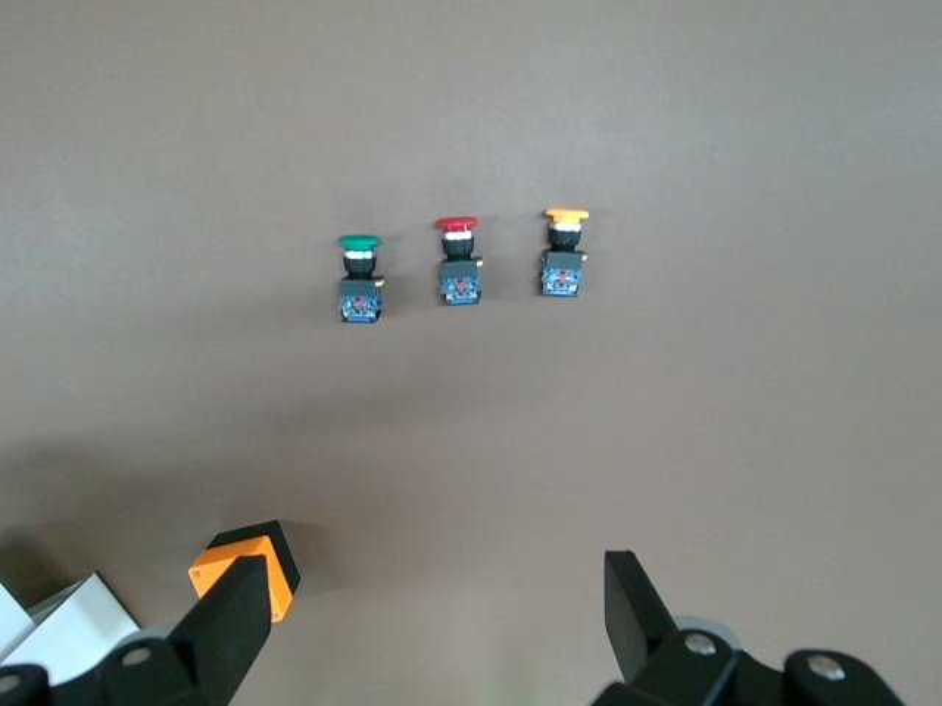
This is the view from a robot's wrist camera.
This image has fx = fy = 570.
For the tool to point directly at the red-capped button at [452, 224], does it move up or down in the camera picture?
Options: down | up
-> up
What's the remaining forward stroke to the red-capped button at [452, 224]?
Options: 35.8 cm | 99.0 cm | 59.5 cm
-> 35.8 cm
